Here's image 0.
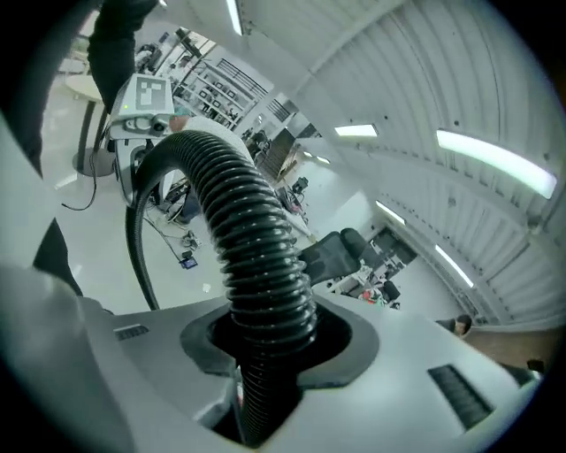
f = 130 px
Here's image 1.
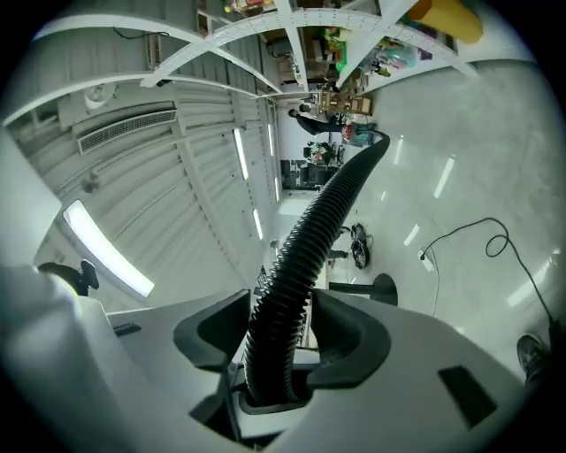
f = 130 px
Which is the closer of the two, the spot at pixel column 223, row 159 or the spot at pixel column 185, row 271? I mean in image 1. The spot at pixel column 185, row 271
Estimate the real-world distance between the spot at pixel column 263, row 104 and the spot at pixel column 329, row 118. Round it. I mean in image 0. Approximately 1.9 m
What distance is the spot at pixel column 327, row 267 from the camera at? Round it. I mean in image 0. Approximately 1.1 m
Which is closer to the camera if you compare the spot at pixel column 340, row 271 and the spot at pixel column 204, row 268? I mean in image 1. The spot at pixel column 204, row 268
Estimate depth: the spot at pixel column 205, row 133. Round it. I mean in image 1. Approximately 2.1 m
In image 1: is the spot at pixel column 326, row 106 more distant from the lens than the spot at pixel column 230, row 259 No
